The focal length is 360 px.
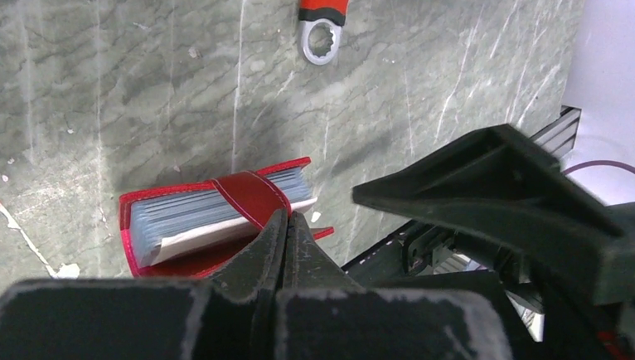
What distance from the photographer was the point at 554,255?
12.0 cm

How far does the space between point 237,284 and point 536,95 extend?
50.0 cm

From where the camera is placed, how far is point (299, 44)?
232mm

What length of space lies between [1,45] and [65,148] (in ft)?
0.17

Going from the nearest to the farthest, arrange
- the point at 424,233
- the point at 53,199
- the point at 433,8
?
the point at 53,199
the point at 433,8
the point at 424,233

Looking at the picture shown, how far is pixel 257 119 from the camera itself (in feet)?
0.77

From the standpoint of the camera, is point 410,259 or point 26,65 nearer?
point 26,65

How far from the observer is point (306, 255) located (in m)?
0.10

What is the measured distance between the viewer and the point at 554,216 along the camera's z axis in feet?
0.40

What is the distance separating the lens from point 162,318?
32 mm

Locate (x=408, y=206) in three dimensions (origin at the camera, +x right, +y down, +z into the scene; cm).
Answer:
(4.3, 1.2, 17.0)

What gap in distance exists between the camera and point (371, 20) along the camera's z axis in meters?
0.26

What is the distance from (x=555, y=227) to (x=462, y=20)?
0.26 meters

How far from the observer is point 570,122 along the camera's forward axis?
0.55 metres

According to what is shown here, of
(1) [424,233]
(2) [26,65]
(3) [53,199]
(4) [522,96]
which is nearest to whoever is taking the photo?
(2) [26,65]

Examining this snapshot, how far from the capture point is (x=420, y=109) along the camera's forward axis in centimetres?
33.0

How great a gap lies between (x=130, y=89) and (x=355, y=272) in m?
0.27

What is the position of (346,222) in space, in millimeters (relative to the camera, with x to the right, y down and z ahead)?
(26, 39, 327)

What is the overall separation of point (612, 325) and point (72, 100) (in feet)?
0.82

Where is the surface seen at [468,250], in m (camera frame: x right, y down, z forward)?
(0.171, 0.080, 0.411)

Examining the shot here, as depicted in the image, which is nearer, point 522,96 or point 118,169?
point 118,169

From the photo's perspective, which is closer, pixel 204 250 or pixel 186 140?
pixel 204 250

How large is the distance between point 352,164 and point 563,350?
0.19 metres
